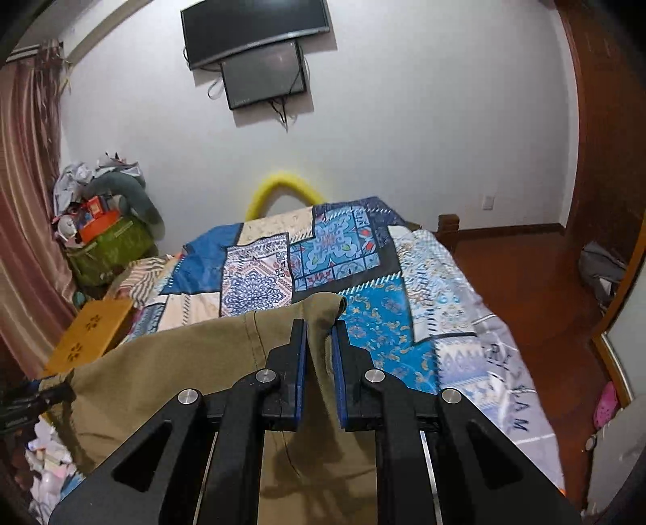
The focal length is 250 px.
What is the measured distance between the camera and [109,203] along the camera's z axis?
109.9 centimetres

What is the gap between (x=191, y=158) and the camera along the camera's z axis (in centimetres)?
120.8

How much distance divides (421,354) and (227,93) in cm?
130.4

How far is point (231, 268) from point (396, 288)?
0.379m

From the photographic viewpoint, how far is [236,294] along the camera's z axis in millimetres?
543

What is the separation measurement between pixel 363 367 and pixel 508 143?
1.714 meters

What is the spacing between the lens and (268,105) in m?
1.055

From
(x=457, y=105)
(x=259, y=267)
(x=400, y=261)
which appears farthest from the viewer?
(x=457, y=105)

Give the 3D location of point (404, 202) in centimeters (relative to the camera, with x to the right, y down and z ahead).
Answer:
(51.0, -37.5, 134.8)

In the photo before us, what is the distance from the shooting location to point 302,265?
1.800 ft

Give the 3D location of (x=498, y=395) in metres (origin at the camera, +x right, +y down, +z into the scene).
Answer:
(0.251, 0.176, 0.241)

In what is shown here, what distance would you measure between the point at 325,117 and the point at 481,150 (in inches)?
36.54

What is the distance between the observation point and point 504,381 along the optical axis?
25.4 centimetres

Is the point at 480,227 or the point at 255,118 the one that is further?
the point at 480,227

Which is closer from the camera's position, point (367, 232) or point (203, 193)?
point (367, 232)

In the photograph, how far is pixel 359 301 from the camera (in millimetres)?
446

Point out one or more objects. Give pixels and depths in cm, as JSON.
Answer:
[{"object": "cluttered green bag", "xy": [109, 246], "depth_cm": 107.9}, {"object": "patchwork bedspread", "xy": [384, 323], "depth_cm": 40.3}]

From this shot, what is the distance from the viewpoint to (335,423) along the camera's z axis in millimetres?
117
